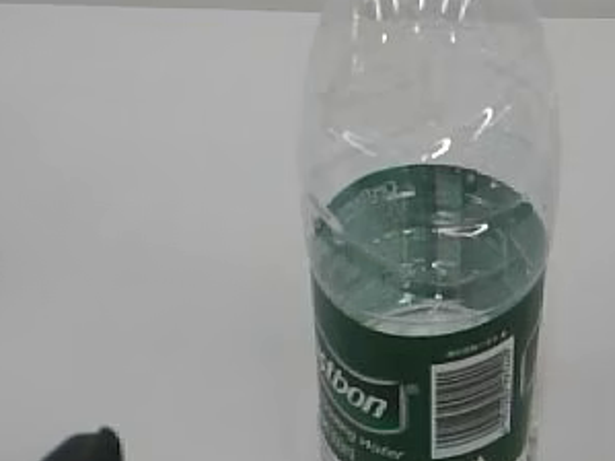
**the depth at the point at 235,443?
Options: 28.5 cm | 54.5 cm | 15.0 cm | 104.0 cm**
28.5 cm

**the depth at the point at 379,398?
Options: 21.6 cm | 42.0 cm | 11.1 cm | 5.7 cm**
21.6 cm

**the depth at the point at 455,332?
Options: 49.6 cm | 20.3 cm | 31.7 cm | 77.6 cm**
20.3 cm

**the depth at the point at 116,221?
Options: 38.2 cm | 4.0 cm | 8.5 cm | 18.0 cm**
38.2 cm

